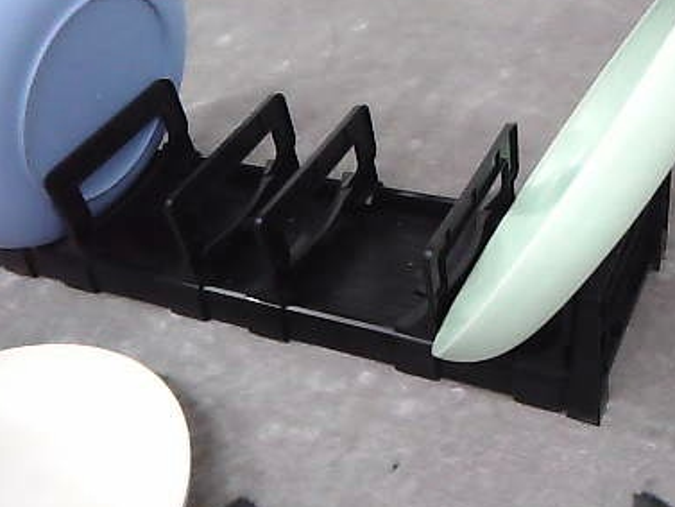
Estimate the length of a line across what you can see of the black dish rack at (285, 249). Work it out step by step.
Actual span ≈ 11.8 cm
Edge pixels: (289, 338), (346, 116)
Span in pixels = √((346 - 289)² + (338 - 116)²) = 229 px
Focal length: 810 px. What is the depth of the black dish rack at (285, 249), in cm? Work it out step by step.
Distance = focal length · actual span / span in pixels = 810 · 11.8 / 229 = 41.7 cm
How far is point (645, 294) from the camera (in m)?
0.407
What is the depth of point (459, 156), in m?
0.512
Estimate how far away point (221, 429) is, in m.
0.387
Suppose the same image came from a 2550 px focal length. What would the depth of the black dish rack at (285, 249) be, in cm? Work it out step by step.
Distance = focal length · actual span / span in pixels = 2550 · 11.8 / 229 = 131.4 cm
